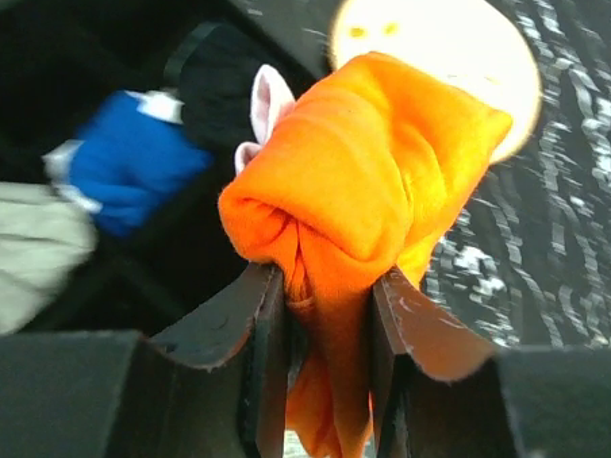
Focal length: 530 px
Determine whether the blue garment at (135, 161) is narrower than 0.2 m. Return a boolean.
true

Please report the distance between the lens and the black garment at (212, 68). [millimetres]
Maybe 362 mm.

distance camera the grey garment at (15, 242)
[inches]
Approximately 11.1 in.

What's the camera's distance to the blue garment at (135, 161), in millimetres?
About 323 mm.

